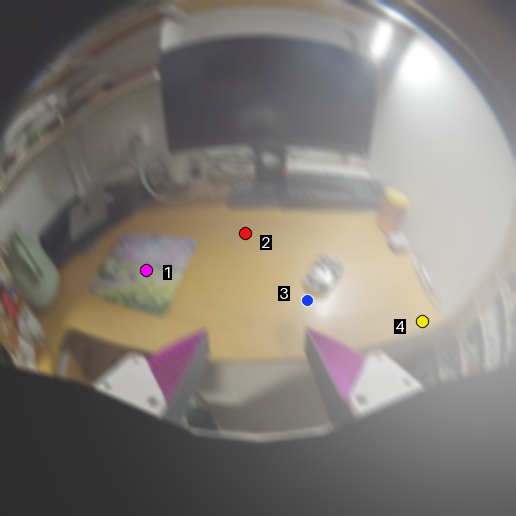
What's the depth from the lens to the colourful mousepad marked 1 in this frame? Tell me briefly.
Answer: 42.0 cm from the camera.
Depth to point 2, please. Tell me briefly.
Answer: Depth: 50.4 cm.
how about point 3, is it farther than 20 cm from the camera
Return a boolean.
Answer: true
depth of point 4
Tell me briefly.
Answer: Depth: 32.4 cm.
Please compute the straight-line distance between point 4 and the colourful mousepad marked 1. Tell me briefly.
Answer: Roughly 65.7 cm in a straight line.
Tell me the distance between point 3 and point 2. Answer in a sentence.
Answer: They're about 22.9 cm apart.
